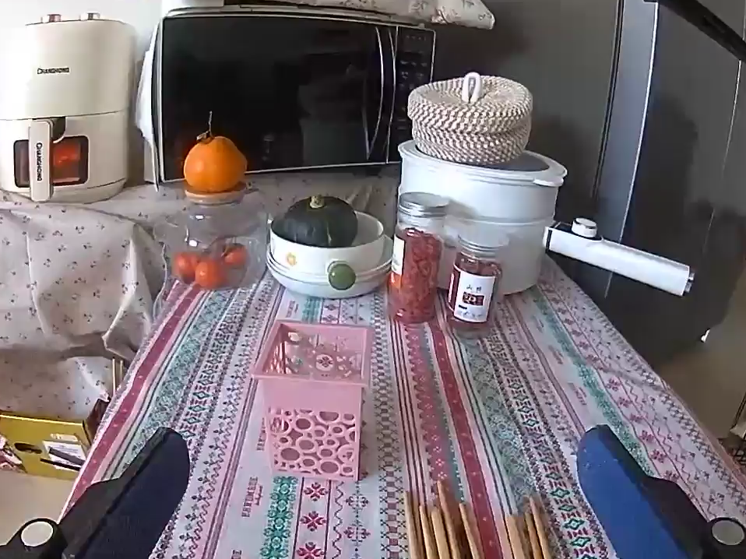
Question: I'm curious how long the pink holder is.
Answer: around 11.7 cm

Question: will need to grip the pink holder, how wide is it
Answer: around 6.6 cm

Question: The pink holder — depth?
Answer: around 33.0 cm

